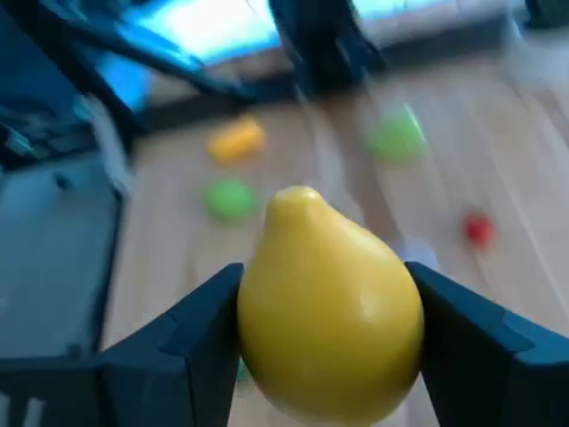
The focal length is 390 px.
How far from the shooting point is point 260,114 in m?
0.642

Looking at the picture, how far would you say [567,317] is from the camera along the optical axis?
0.383m

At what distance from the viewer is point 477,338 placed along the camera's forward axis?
0.068 meters

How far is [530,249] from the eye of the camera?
425 mm

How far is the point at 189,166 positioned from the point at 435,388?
0.579 meters

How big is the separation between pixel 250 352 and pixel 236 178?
0.509m

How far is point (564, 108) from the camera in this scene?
1.653 ft

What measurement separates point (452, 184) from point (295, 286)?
1.522 feet

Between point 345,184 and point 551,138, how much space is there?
0.882ft

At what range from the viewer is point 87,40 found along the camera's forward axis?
528mm

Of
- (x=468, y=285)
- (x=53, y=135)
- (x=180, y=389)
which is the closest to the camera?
(x=180, y=389)

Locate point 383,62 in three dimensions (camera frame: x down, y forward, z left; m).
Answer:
(-0.248, 0.628, -0.163)

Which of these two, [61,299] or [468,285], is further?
[61,299]

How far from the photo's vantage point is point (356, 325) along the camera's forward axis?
0.249 ft

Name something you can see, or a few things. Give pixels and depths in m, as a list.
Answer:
- yellow lemon (328, 306): 0.077 m

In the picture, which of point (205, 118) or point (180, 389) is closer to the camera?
point (180, 389)

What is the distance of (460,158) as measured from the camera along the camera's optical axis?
0.505 meters

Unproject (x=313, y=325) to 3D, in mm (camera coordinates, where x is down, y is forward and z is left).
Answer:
(22, 77, -6)
